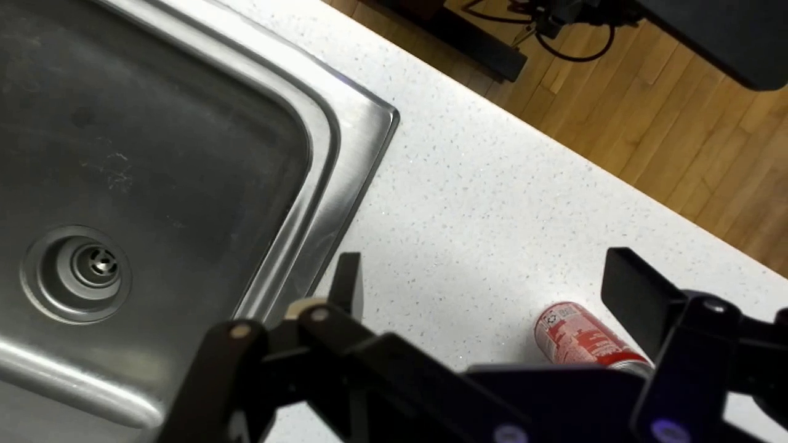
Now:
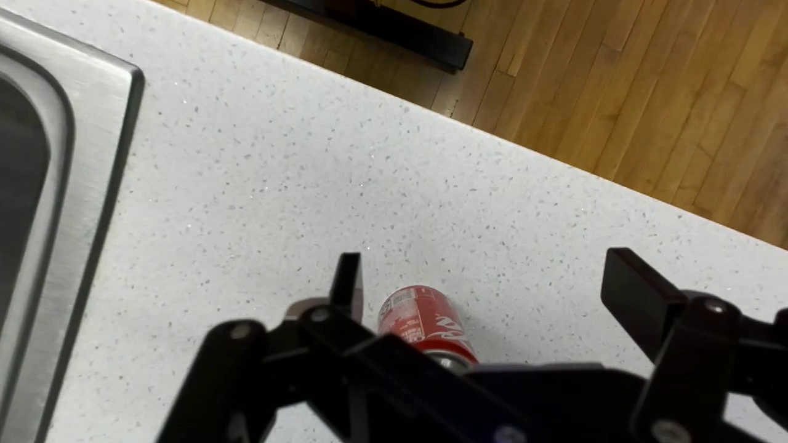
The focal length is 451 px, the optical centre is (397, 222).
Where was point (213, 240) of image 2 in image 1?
[423, 250]
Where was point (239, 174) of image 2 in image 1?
[454, 201]
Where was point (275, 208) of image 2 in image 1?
[475, 231]
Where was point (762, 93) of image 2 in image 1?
[764, 140]
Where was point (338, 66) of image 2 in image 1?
hidden
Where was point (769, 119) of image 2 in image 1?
[766, 164]
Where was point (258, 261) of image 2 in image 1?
[453, 270]
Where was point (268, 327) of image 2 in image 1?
[450, 321]
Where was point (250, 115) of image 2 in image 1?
[472, 157]
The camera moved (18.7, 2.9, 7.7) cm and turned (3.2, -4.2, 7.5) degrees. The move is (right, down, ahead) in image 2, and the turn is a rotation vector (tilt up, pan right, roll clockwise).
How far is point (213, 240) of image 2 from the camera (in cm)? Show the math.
In image 1: (423, 250)
Lens distortion: small
With the camera's turn undone = (423, 250) rotated by (-3.2, 4.2, -7.5) degrees = (462, 270)
Shift in x = 462 − 213 = 249 px
Pixels from centre = 462 − 397 = 65 px
Depth = (focal length × move right − pixels from centre × move ahead) / shift = (451 × 18.7 − 65 × 7.7) / 249 = (8433.7 − 500.5) / 249 = 7933.2 / 249 = 31.9 cm
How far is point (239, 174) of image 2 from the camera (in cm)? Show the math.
In image 1: (454, 201)
Lens distortion: small
With the camera's turn undone = (454, 201) rotated by (-3.2, 4.2, -7.5) degrees = (486, 217)
Shift in x = 486 − 239 = 247 px
Pixels from centre = 486 − 397 = 89 px
Depth = (focal length × move right − pixels from centre × move ahead) / shift = (451 × 18.7 − 89 × 7.7) / 247 = (8433.7 − 685.3) / 247 = 7748.4 / 247 = 31.4 cm
